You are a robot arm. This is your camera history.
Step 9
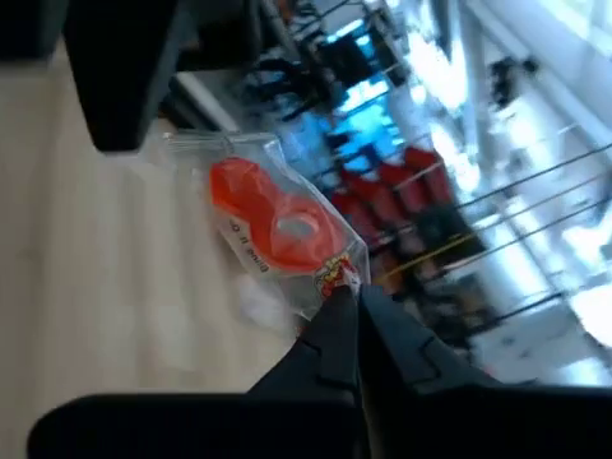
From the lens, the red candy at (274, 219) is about 0.12 m away.
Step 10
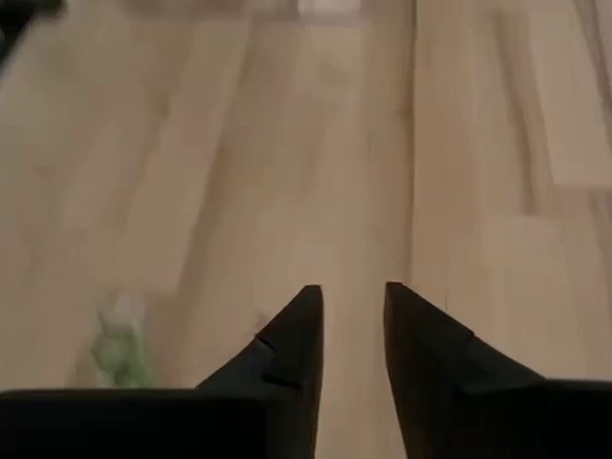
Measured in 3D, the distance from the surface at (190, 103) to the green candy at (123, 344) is 0.19 m.
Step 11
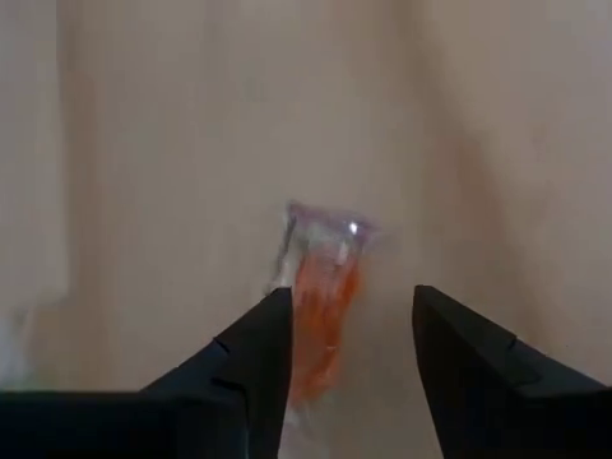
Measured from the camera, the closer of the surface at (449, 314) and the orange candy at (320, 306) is the surface at (449, 314).
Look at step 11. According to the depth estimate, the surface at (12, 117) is 0.17 m from the camera.
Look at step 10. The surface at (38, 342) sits 0.24 m from the camera.
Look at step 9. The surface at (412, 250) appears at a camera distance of 3.20 m.
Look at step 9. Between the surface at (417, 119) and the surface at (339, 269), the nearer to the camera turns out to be the surface at (339, 269).
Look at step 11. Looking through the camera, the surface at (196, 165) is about 0.14 m away.
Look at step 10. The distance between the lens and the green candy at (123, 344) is 0.24 m.
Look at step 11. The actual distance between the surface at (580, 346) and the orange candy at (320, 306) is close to 0.07 m.
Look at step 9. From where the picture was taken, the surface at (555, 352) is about 3.54 m away.
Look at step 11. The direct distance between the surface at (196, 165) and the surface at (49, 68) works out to 0.09 m.
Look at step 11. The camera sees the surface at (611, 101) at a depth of 0.12 m.
